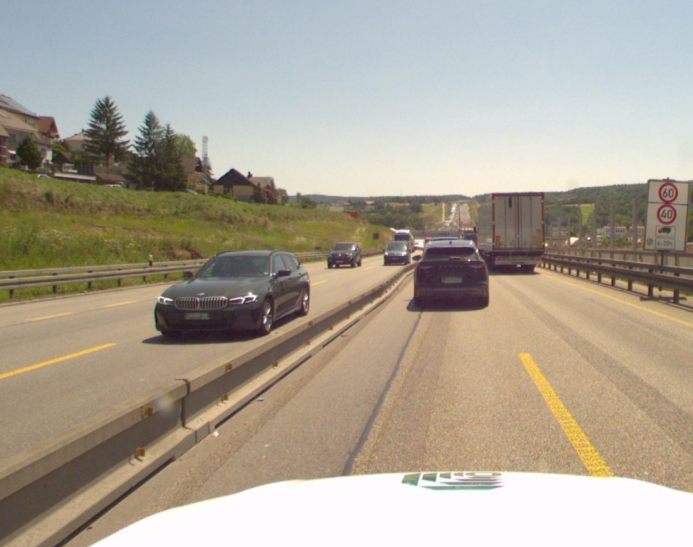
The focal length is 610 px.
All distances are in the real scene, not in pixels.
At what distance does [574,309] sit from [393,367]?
723 centimetres

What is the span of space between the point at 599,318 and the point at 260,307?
258 inches

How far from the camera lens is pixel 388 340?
32.4ft

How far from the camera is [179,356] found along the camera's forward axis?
9183 mm

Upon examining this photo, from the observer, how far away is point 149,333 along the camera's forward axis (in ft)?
38.9

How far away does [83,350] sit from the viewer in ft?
33.7

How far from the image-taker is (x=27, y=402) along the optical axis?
679 centimetres

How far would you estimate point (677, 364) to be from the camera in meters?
7.00

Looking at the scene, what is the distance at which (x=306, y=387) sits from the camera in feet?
22.5

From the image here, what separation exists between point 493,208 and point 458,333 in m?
20.1

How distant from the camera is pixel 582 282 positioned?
71.8ft

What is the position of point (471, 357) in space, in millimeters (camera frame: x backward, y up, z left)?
(-8179, -1117, -1759)

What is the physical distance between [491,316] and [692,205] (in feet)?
26.0

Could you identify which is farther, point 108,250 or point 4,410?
point 108,250

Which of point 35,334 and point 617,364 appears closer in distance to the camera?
point 617,364

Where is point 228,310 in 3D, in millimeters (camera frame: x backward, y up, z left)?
(-11364, -631, 1941)

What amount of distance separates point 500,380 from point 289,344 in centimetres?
273

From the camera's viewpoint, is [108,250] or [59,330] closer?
[59,330]

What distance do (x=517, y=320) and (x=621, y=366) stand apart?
4.64m

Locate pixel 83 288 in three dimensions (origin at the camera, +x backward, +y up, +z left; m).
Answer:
(-23.46, -0.44, 8.94)

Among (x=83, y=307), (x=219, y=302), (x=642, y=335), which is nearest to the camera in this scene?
(x=642, y=335)

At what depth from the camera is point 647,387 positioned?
239 inches

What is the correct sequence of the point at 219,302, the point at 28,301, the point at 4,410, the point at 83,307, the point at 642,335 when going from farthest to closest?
the point at 28,301 > the point at 83,307 > the point at 219,302 > the point at 642,335 > the point at 4,410
